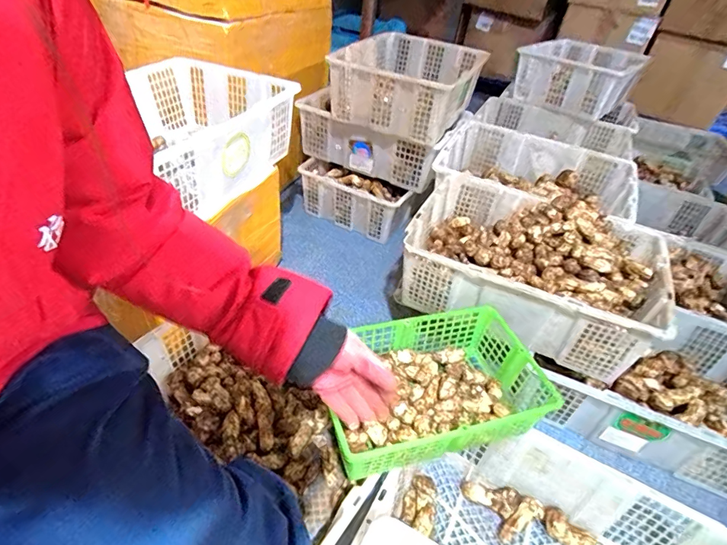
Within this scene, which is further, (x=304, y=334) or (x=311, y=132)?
(x=311, y=132)

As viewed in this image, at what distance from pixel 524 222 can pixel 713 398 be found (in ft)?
1.710

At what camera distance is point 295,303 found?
0.423 metres

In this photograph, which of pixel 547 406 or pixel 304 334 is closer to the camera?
pixel 304 334

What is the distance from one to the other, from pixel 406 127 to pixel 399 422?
30.69 inches

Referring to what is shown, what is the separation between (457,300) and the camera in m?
0.831

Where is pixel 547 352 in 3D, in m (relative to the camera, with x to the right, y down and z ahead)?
(0.348, 0.151, 0.823)

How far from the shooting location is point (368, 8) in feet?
4.915

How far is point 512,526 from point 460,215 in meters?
0.662

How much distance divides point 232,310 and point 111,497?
0.180 metres

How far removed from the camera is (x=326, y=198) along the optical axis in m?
1.319

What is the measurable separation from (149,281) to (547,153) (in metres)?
1.191

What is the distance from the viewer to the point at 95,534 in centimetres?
24.8

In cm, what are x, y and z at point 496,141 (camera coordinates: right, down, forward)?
(40.3, -39.6, 131.3)

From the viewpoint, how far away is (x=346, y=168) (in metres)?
1.329

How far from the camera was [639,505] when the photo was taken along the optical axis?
68.2 cm

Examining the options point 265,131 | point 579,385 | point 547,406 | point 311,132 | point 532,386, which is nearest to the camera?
point 547,406

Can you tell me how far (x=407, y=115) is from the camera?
3.623ft

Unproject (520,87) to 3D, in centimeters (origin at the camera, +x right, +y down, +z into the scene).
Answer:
(55.1, -65.0, 152.8)

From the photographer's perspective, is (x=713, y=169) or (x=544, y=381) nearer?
(x=544, y=381)

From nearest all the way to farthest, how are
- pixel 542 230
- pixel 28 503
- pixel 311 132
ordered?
pixel 28 503 < pixel 542 230 < pixel 311 132

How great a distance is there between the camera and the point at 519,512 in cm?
73.0

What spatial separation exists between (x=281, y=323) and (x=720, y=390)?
985 millimetres
